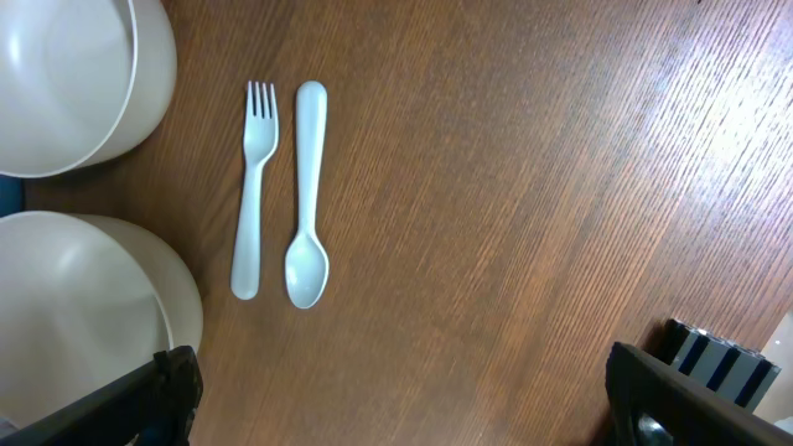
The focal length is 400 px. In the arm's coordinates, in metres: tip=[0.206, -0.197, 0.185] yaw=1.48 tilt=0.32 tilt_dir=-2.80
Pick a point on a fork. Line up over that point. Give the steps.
Fork: pixel (260, 140)
Going straight down, the gripper lands at: (431, 232)
Error right in the image ≈ -0.122 m
Error up in the image ≈ 0.064 m
Image right, in the arm's axes = (cos(yaw), sin(yaw)) = (cos(1.48), sin(1.48)) = (0.091, 0.996)
Image up, in the arm's axes = (-sin(yaw), cos(yaw)) = (-0.996, 0.091)
Move = error right × image right + error up × image up = -0.122 × (0.091, 0.996) + 0.064 × (-0.996, 0.091) = (-0.075, -0.116) m
Goal = tip + move = (0.206, -0.197) + (-0.075, -0.116) = (0.131, -0.313) m
Length of the move = √((-0.075)² + (-0.116)²) = 0.138 m
Lined up to begin with (within 0.02 m)? 0.138 ≥ 0.02, so no
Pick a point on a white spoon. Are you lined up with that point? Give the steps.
White spoon: pixel (306, 268)
Going straight down, the gripper lands at: (431, 232)
Error right in the image ≈ -0.091 m
Error up in the image ≈ -0.028 m
Image right, in the arm's axes = (cos(yaw), sin(yaw)) = (cos(1.48), sin(1.48)) = (0.091, 0.996)
Image up, in the arm's axes = (-sin(yaw), cos(yaw)) = (-0.996, 0.091)
Move = error right × image right + error up × image up = -0.091 × (0.091, 0.996) + (-0.028) × (-0.996, 0.091) = (0.020, -0.093) m
Goal = tip + move = (0.206, -0.197) + (0.020, -0.093) = (0.226, -0.290) m
Length of the move = √(0.020² + (-0.093)²) = 0.095 m
Lined up (within 0.02 m)? 0.095 ≥ 0.02, so no
